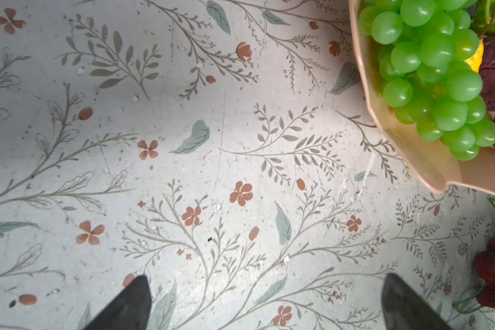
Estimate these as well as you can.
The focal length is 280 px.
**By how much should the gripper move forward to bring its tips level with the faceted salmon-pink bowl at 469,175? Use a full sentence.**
Projected onto the approach axis, the distance from the fingertips to the faceted salmon-pink bowl at 469,175 comes to 11.4 cm.

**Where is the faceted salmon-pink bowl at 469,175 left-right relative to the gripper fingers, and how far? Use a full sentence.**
The lateral shift required before the jaws line up with the faceted salmon-pink bowl at 469,175 is 16.0 cm right.

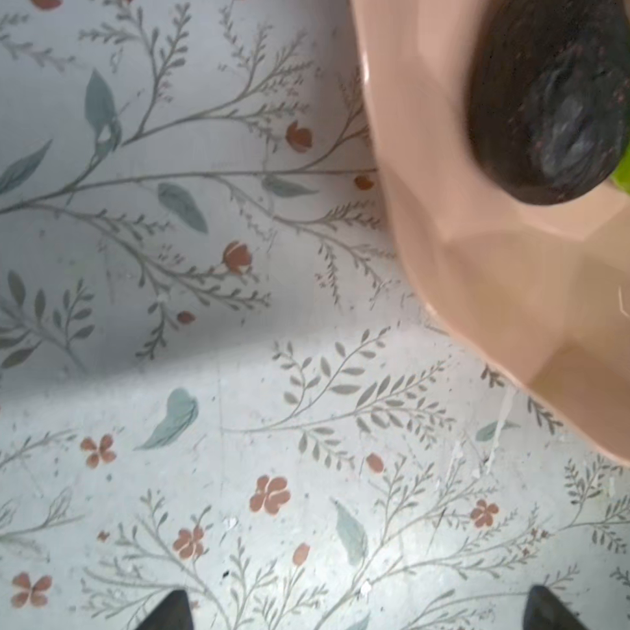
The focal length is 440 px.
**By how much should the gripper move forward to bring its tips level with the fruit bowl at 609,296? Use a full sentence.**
Projected onto the approach axis, the distance from the fingertips to the fruit bowl at 609,296 comes to 13.4 cm.

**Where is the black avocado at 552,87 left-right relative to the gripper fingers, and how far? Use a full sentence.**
The lateral shift required before the jaws line up with the black avocado at 552,87 is 7.0 cm right.

